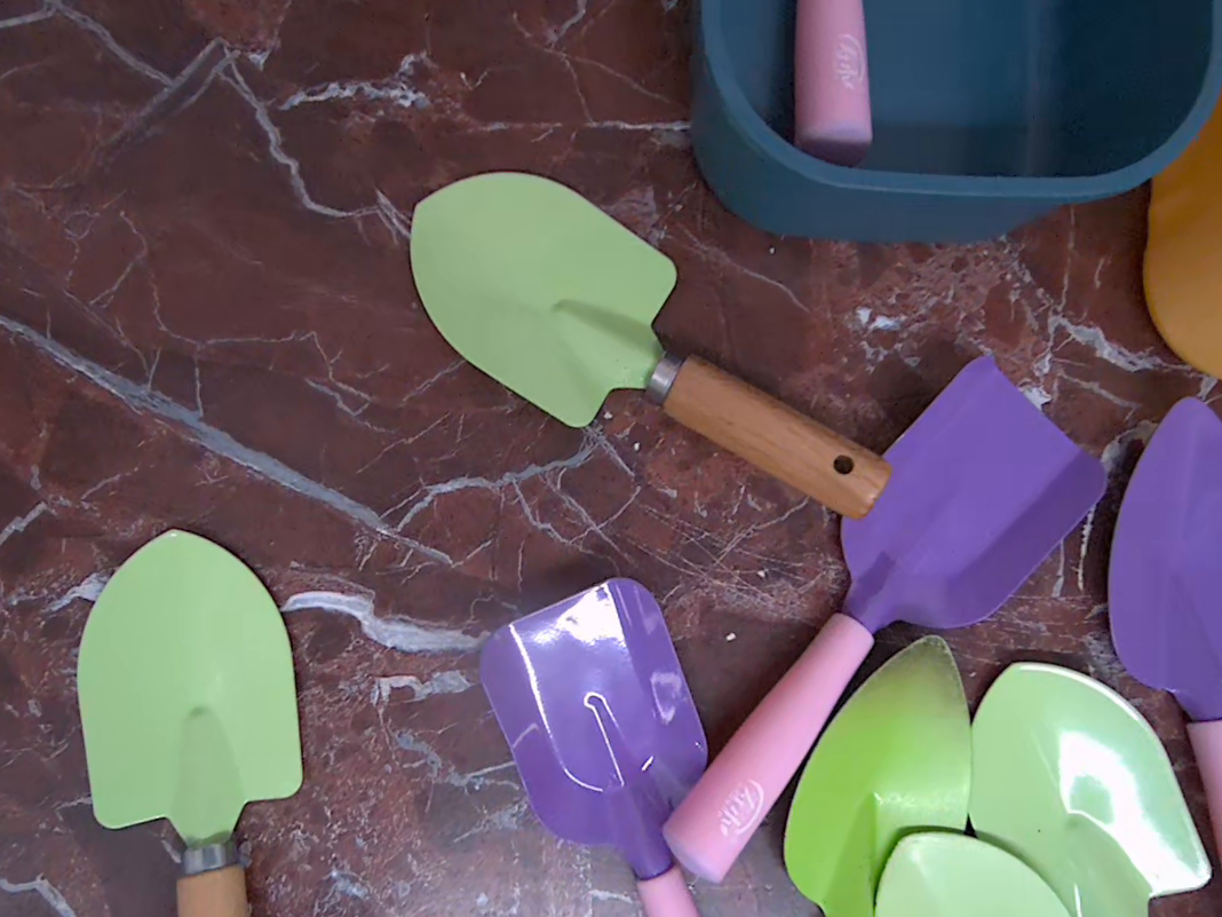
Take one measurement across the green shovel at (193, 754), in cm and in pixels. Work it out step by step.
True size ~ 7.2 cm
Edge pixels: (88, 768), (298, 741)
Size in pixels = sqrt((298 - 88)**2 + (768 - 741)**2) = 212 px
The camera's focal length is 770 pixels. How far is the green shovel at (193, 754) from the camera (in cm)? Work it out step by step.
Depth = focal length * true size / size in pixels = 770 * 7.2 / 212 = 26.2 cm
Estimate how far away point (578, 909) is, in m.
0.290
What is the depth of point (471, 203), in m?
0.290
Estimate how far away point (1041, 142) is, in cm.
29.7
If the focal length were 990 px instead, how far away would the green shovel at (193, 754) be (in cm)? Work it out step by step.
Depth = focal length * true size / size in pixels = 990 * 7.2 / 212 = 33.6 cm
